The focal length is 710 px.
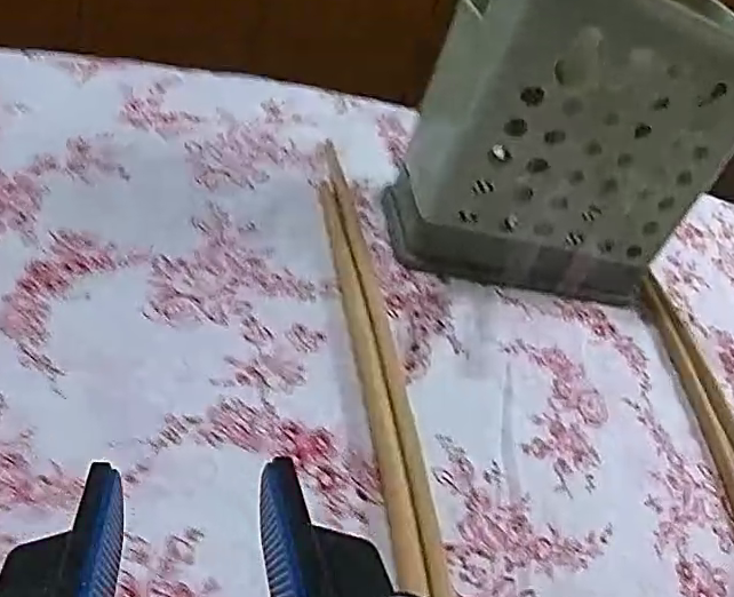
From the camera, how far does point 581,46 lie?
231mm

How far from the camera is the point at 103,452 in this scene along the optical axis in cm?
18.6

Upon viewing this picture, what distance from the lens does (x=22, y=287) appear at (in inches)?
8.58

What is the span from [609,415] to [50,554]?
0.235 m

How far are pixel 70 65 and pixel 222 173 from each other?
0.359 ft

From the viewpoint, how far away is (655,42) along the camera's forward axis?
9.13 inches

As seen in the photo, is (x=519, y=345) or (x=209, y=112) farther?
(x=209, y=112)

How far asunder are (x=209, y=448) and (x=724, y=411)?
0.795ft

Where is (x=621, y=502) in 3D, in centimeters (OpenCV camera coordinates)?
(9.7, 7.3, 24.2)

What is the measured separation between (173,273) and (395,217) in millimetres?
108

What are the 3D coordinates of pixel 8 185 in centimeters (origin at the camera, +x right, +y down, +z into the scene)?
(-13.9, -4.5, 24.8)

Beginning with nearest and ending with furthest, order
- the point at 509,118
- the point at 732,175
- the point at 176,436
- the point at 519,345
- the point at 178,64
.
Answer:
the point at 176,436, the point at 509,118, the point at 519,345, the point at 178,64, the point at 732,175

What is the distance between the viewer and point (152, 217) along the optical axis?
0.867 feet

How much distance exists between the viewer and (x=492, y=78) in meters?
0.241

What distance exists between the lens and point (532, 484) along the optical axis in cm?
23.4

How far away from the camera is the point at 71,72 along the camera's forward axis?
1.046 ft

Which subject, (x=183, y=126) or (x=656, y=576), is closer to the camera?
(x=656, y=576)

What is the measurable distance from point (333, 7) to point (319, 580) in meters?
1.432

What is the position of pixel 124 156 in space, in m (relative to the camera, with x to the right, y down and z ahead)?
(-0.102, -0.062, 0.284)

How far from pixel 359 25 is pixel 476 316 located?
49.84 inches

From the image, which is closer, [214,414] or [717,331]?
[214,414]

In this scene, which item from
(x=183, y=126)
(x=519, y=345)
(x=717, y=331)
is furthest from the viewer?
(x=717, y=331)

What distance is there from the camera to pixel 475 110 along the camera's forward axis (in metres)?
0.252
